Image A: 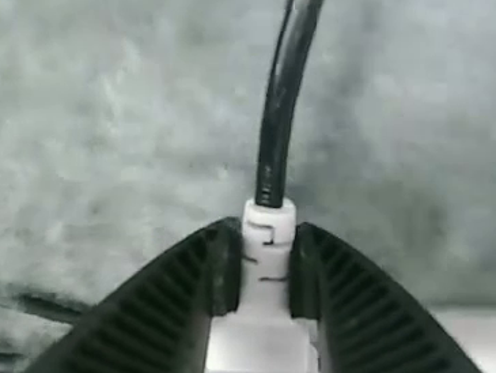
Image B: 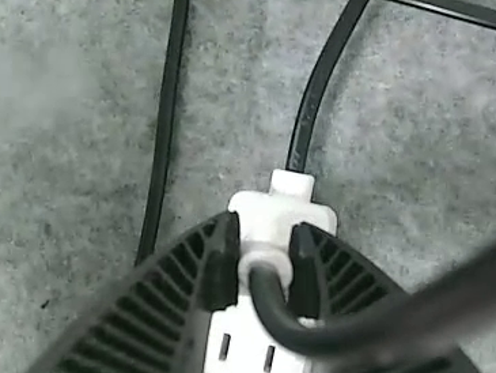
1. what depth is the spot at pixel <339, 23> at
0.168 metres
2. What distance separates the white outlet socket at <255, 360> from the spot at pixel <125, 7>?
0.115 metres
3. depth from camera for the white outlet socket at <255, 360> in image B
0.154 metres
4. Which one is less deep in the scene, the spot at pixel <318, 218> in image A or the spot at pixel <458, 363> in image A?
The spot at pixel <458, 363> in image A
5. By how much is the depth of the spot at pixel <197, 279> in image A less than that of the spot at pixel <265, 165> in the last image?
0.069 metres
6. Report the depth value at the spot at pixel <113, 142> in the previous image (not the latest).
0.144 metres
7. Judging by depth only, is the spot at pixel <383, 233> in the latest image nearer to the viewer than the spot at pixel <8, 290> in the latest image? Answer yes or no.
Yes
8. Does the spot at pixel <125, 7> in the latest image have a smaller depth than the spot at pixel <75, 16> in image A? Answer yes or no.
No
